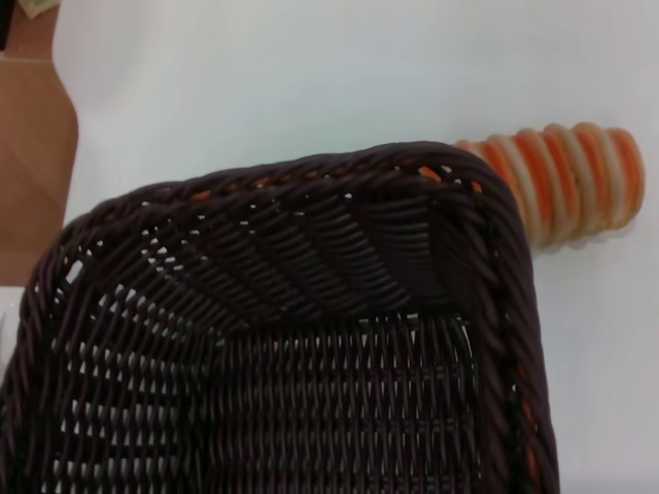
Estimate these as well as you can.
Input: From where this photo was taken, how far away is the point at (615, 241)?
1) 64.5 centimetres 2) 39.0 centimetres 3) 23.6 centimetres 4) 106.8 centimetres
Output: 2)
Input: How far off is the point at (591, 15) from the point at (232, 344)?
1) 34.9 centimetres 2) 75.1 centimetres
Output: 1)
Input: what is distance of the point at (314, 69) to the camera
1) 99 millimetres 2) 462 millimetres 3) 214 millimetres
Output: 2)
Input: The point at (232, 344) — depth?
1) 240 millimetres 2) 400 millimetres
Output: 2)
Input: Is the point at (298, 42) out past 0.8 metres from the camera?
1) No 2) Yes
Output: 1)
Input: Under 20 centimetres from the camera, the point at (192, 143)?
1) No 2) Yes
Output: 1)
